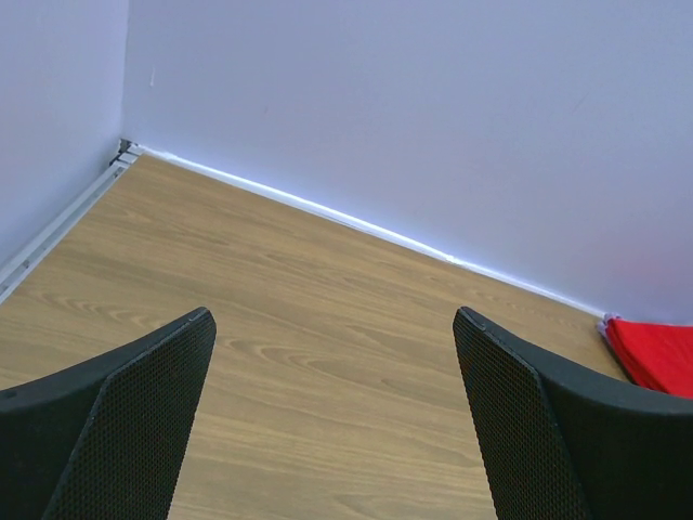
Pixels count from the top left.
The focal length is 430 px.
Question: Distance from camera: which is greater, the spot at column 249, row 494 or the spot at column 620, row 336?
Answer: spot at column 620, row 336

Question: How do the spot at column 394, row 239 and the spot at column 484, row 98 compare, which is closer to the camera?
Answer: spot at column 484, row 98

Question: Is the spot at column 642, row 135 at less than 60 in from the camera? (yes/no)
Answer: Yes.

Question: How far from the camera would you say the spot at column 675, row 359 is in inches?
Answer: 29.6

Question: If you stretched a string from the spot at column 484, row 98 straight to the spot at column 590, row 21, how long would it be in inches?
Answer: 6.4

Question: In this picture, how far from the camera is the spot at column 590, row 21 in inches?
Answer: 22.5

